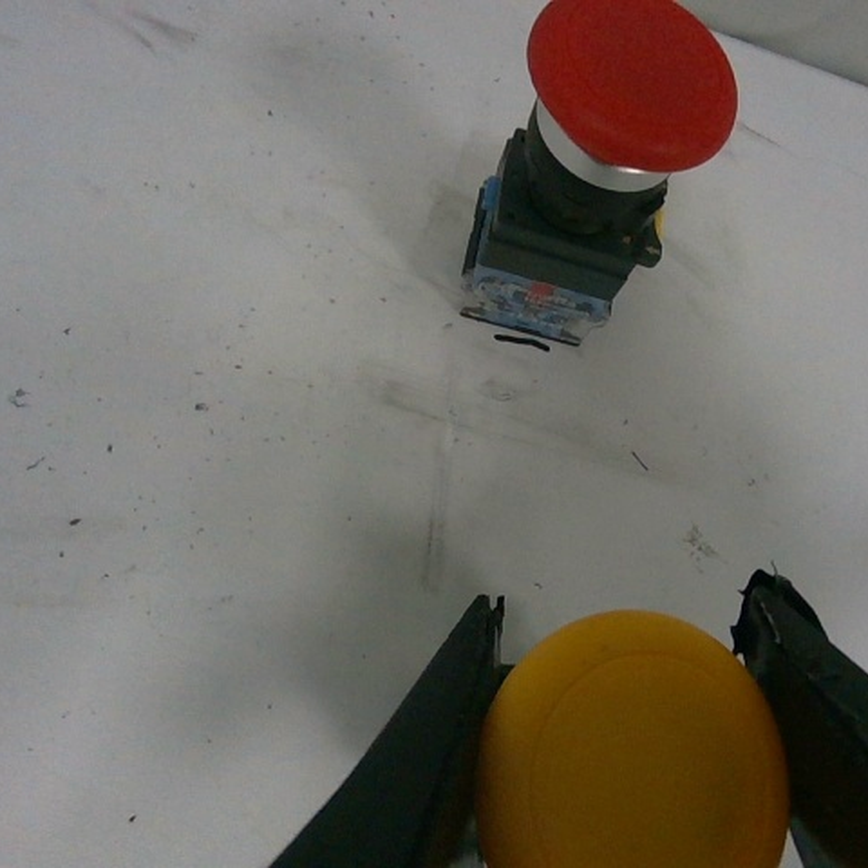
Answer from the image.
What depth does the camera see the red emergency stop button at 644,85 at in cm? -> Roughly 12.1 cm.
